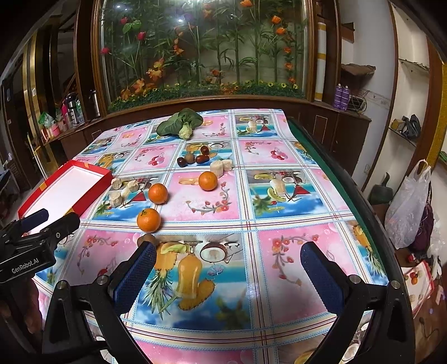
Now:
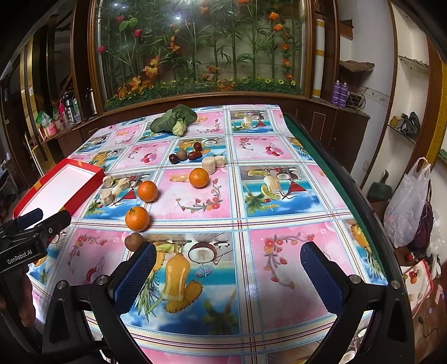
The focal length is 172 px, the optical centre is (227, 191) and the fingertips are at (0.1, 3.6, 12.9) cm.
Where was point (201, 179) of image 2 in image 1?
[210, 182]
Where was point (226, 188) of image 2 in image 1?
[234, 190]
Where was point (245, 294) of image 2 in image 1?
[256, 291]
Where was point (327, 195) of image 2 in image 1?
[330, 197]
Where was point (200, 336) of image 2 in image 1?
[214, 332]
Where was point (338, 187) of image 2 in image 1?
[340, 190]
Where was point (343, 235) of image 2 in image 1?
[345, 236]
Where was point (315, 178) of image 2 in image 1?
[319, 181]
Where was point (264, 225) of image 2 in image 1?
[271, 226]
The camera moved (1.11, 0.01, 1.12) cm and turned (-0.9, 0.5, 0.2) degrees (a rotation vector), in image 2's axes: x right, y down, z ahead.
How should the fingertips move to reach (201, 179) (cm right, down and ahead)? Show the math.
Same point in image 1: (210, 182)
Lens distortion: small
Corrected for the turn = (210, 182) rotated by (0.9, -0.5, -0.2) degrees = (208, 179)
Shift in x = 208 - 201 = 7 px, too small to triangulate
Estimated depth: about 26.8 cm
Right of the camera = (x - centre x) * depth / focal length = (201 - 227) * 26.8 / 172 = -4.1 cm
Down from the camera = (y - centre y) * depth / focal length = (179 - 191) * 26.8 / 172 = -1.9 cm
From the fingertips = (right, down, depth) - fingertips = (-4.1, -1.9, 26.8) - (0.1, 3.6, 12.9) = (-4.2, -5.5, 13.9) cm
Between the fingers? no
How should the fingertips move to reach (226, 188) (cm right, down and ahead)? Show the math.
Same point in image 1: (234, 190)
Lens distortion: small
Corrected for the turn = (234, 190) rotated by (0.9, -0.5, -0.2) degrees = (232, 187)
Shift in x = 232 - 226 = 6 px, too small to triangulate
Estimated depth: about 27.9 cm
Right of the camera = (x - centre x) * depth / focal length = (226 - 227) * 27.9 / 172 = -0.2 cm
Down from the camera = (y - centre y) * depth / focal length = (188 - 191) * 27.9 / 172 = -0.5 cm
From the fingertips = (right, down, depth) - fingertips = (-0.2, -0.5, 27.9) - (0.1, 3.6, 12.9) = (-0.3, -4.1, 15.0) cm
Between the fingers? no
